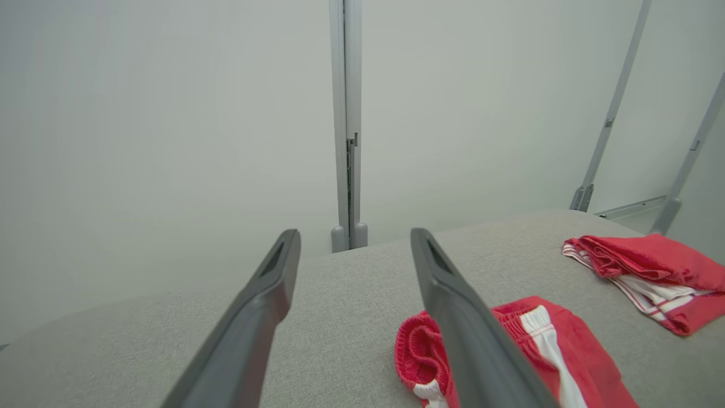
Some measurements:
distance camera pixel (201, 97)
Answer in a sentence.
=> The estimated depth of pixel (201, 97) from the camera is 57.3 cm.
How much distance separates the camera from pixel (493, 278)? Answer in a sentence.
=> In camera coordinates, pixel (493, 278) has a depth of 39.8 cm.
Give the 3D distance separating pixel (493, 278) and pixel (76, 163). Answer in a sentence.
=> A string stretched from pixel (493, 278) to pixel (76, 163) would measure 81.6 cm.
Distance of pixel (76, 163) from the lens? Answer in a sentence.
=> The distance between the lens and pixel (76, 163) is 54.6 cm.
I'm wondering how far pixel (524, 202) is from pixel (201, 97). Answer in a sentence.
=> Pixel (201, 97) and pixel (524, 202) sit about 109.0 cm from each other.
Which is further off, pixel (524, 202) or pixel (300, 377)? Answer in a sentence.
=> As for pixel (524, 202) and pixel (300, 377), the farther away is pixel (524, 202).
